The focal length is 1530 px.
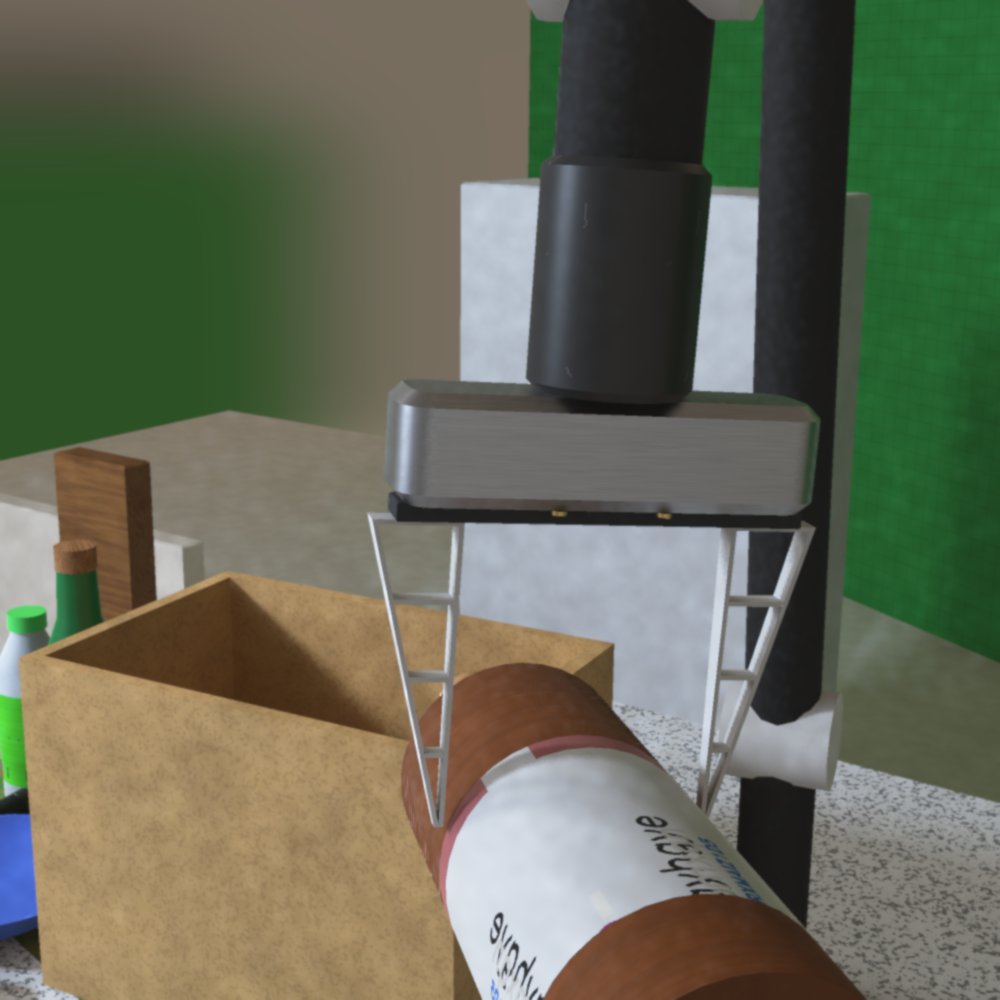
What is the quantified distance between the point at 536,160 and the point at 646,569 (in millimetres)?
3800

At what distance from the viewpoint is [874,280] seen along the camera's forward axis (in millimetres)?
4444

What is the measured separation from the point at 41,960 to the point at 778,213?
641 millimetres

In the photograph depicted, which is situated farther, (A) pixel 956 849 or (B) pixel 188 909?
(A) pixel 956 849

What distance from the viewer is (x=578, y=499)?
46.3 centimetres

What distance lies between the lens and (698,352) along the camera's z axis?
2438mm

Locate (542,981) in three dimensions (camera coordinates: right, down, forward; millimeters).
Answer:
(11, 123, 390)

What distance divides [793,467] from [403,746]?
37.4 cm

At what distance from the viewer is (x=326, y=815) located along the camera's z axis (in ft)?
2.707

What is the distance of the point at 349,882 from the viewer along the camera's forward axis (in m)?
0.828

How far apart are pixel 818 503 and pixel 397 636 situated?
0.421 metres

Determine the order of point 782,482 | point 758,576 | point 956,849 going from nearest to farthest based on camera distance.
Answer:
1. point 782,482
2. point 758,576
3. point 956,849

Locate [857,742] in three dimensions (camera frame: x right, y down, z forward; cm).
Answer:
(85.5, 58.0, 365.3)

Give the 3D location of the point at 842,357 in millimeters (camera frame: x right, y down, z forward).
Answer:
(551, -229, 2458)

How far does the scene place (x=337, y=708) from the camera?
105.0 cm

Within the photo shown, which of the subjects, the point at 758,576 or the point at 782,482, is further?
the point at 758,576

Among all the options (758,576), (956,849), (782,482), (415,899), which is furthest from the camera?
(956,849)

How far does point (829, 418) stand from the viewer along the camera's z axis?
0.826 m

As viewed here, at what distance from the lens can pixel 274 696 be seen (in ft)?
3.526

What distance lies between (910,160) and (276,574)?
2.293 metres

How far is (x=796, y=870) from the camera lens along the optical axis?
0.913 m

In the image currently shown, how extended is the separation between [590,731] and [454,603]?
0.225ft
